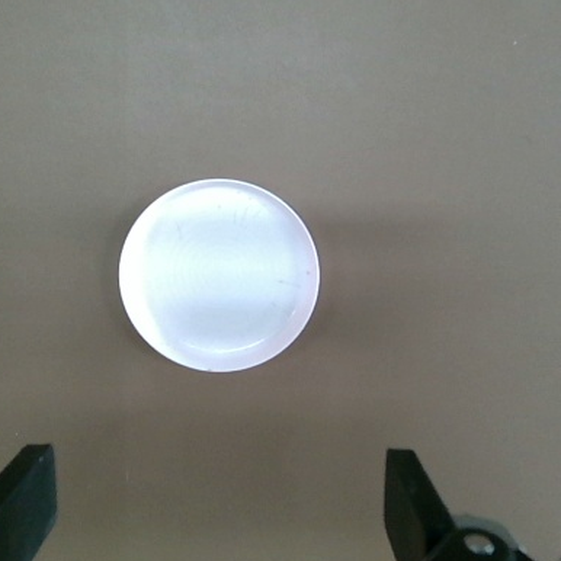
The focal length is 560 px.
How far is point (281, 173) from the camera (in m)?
0.520
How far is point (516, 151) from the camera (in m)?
0.524
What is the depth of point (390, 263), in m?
0.543
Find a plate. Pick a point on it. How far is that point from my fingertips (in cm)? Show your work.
Where the fingertips would meet: pixel (225, 461), depth: about 16.4 cm
Plate: pixel (218, 260), depth: about 53.4 cm
Ahead = object depth - fingertip depth = 53.4 - 16.4 = 37.0 cm
Right of the fingertips: about -3.0 cm
Down from the fingertips: about -5.6 cm
Total distance = sqrt(ahead^2 + right^2 + down^2) = sqrt(37.0^2 + (-3.0)^2 + (-5.6)^2) = 37.5 cm
